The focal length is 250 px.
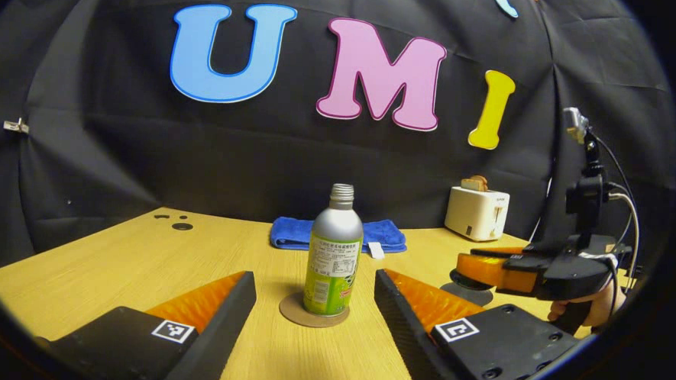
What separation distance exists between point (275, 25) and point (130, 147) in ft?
1.950

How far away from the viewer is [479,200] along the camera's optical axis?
0.649m

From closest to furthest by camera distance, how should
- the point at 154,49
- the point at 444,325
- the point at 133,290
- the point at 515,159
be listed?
1. the point at 444,325
2. the point at 133,290
3. the point at 154,49
4. the point at 515,159

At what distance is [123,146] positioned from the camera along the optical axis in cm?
52.7

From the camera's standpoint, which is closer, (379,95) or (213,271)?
(213,271)

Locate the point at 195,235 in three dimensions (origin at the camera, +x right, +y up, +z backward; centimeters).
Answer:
(-29.4, -11.7, -44.9)

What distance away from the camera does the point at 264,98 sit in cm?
58.5

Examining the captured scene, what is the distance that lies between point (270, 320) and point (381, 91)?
0.645 meters

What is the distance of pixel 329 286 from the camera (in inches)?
10.45

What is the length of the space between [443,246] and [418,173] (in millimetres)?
263

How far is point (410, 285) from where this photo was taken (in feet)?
0.395

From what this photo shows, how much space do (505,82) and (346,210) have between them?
89.0cm

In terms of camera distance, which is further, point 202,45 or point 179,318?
point 202,45

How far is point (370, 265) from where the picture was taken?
17.62 inches

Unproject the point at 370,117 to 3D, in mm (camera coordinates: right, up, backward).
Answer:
(93, 225, -649)

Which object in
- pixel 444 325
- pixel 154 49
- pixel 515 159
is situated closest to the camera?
pixel 444 325

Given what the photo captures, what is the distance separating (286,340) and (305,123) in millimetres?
564

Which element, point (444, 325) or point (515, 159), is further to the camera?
point (515, 159)

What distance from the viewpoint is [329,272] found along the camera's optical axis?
0.263 m

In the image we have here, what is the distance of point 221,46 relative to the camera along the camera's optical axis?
514 mm

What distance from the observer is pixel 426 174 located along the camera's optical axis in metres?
0.721

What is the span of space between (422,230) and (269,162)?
1.690ft

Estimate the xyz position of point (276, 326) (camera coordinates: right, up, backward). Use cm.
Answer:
(-6.6, -18.1, -23.8)
